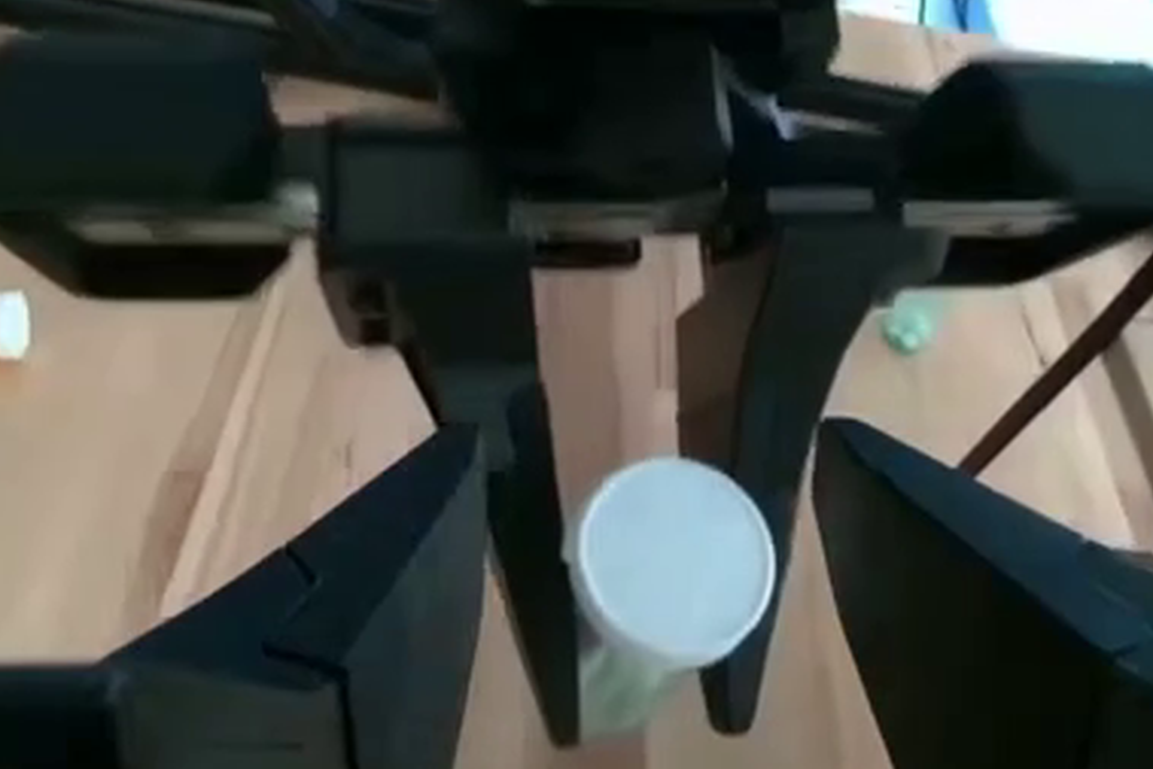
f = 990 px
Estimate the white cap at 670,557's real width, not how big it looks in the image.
2.4 centimeters.
